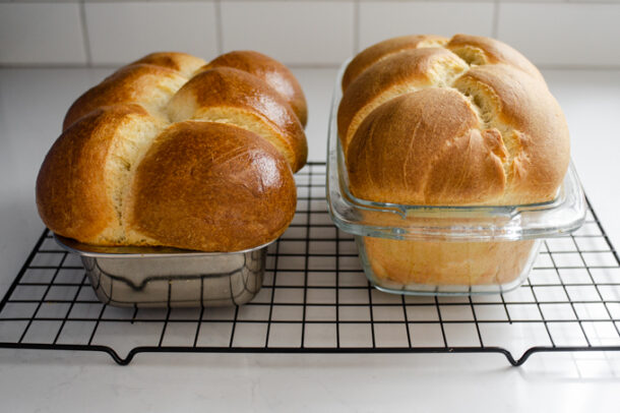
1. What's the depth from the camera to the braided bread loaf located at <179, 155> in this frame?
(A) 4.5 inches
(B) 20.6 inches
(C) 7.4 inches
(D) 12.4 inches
B
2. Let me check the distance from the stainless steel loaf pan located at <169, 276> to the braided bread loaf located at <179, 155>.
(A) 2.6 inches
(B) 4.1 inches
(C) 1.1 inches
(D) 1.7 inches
A
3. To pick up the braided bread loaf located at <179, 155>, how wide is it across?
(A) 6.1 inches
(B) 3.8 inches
A
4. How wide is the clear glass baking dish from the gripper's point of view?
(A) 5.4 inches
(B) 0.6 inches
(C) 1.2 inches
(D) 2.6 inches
A
